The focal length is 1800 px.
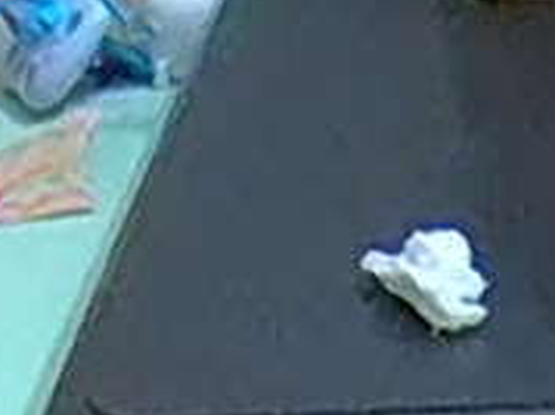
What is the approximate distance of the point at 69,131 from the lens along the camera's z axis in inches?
37.71

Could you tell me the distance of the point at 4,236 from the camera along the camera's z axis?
877 millimetres

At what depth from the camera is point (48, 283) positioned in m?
0.827

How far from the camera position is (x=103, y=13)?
1007mm

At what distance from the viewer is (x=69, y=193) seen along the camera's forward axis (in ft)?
2.946

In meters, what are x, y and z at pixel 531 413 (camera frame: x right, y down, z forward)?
(0.080, 0.065, 0.567)

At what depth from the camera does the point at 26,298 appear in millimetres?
824

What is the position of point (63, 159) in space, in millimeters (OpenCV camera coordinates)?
(-109, -25, 930)

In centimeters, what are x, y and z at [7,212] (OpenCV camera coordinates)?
(-13.3, 0.2, 89.9)

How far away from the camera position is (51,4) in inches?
39.65

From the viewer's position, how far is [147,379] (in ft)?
2.093

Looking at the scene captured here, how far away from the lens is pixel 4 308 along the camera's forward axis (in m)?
0.820
